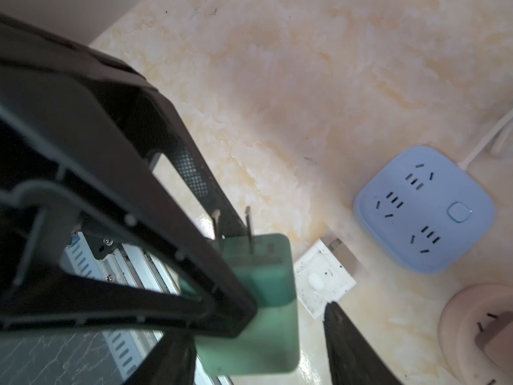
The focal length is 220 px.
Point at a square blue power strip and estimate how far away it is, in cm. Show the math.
Pixel: (422, 207)
Opposite edges: (385, 249), (463, 171)
Size in pixels = √((463 − 385)² + (249 − 171)²) = 110 px
Physical size ≈ 10.0 cm
Depth = focal length × physical size / size in pixels = 220 × 10.0 / 110 = 20.0 cm
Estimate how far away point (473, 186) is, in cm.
20.0
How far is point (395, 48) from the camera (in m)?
0.263
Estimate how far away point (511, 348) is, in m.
0.158
